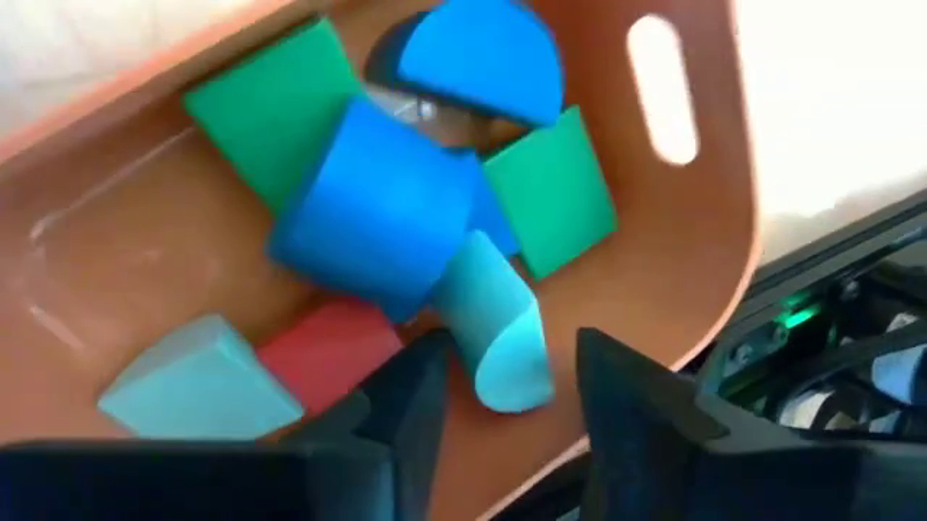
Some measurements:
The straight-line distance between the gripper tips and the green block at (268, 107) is 7.0 centimetres.
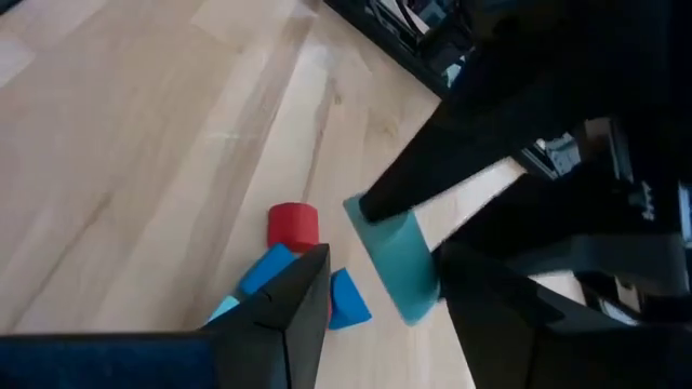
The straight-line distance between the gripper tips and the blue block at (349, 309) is 12.9 centimetres.
